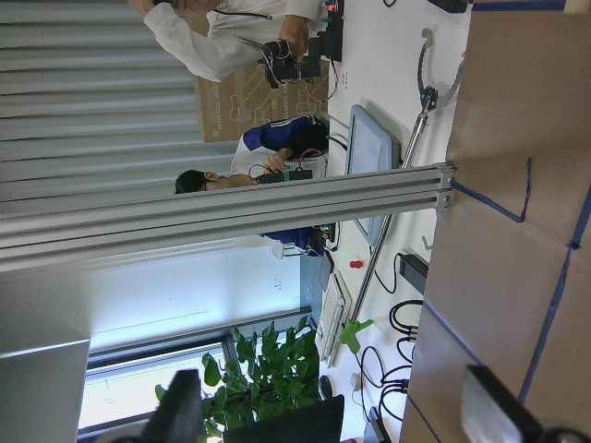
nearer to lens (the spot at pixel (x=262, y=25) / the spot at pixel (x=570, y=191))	the spot at pixel (x=570, y=191)
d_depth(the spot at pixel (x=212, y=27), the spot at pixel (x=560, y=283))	972 mm
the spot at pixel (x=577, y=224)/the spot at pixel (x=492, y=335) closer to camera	the spot at pixel (x=577, y=224)
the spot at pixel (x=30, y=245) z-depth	494 mm
